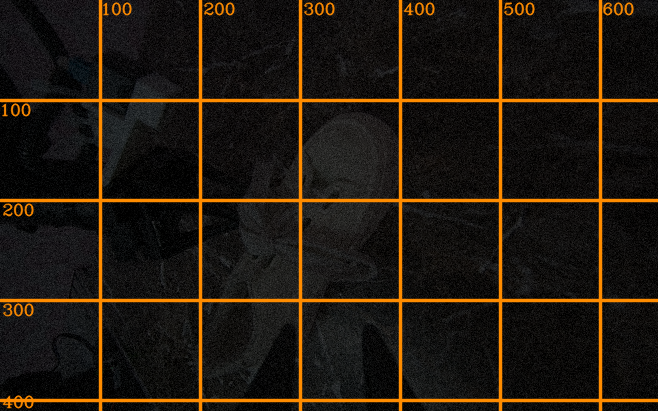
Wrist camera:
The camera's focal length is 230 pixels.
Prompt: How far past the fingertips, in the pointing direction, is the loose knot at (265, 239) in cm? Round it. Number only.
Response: 8

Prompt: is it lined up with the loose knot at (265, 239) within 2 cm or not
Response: No.

